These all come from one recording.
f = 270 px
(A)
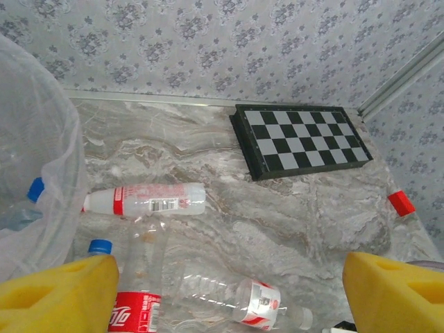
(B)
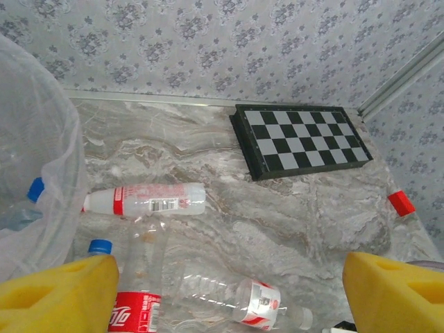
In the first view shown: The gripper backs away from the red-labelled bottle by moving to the right.
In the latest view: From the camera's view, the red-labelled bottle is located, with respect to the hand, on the left.
